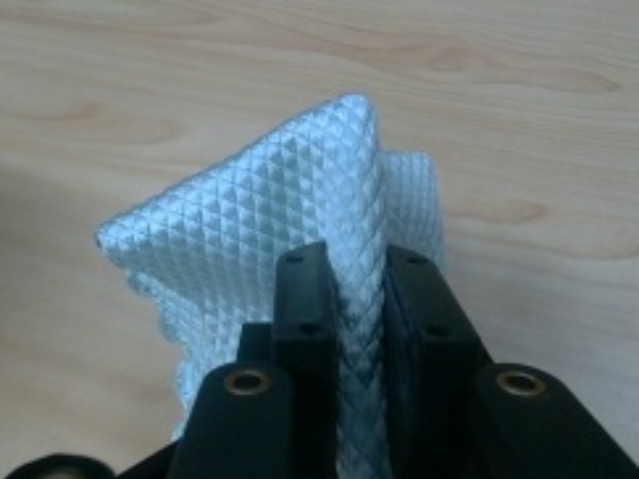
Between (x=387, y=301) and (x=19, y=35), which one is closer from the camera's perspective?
(x=387, y=301)

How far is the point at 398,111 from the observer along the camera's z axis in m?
0.208

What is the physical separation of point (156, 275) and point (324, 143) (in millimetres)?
48

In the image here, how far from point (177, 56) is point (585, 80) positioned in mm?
159

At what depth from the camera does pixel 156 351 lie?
0.171m

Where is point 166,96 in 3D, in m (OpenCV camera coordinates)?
(-0.062, -0.058, 0.231)

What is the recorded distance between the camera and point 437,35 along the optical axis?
8.93 inches

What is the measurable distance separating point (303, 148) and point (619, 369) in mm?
103

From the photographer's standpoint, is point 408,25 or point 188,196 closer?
point 188,196

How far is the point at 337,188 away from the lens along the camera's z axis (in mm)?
110

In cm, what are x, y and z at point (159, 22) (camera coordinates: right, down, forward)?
(-7.2, -9.7, 25.8)

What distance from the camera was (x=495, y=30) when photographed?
22.4 centimetres

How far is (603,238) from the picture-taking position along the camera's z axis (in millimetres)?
170

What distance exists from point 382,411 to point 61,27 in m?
0.256

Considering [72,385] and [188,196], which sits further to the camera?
[72,385]

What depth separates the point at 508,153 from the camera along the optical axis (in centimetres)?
19.1

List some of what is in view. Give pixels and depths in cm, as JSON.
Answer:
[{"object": "cloth", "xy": [261, 227], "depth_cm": 11.6}]

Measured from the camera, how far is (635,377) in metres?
0.148
